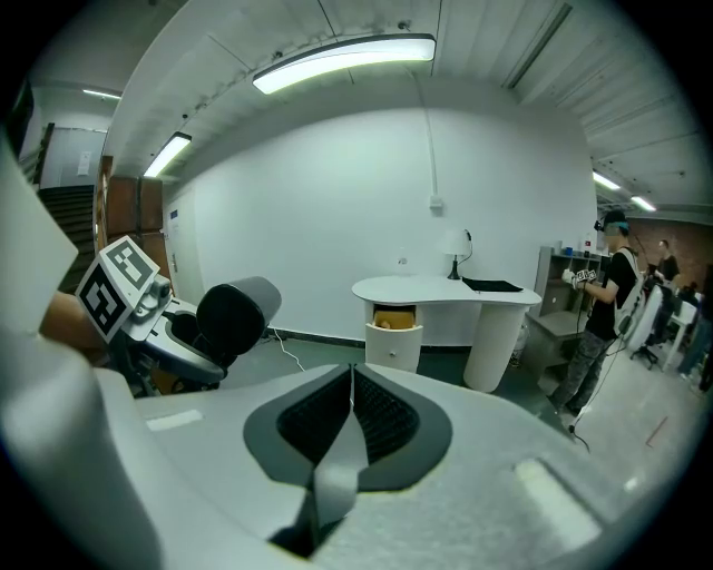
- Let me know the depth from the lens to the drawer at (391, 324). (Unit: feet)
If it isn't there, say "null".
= 3
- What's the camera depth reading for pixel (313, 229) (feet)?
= 5
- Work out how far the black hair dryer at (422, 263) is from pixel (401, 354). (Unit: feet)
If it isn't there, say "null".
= null
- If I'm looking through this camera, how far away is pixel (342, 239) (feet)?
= 5
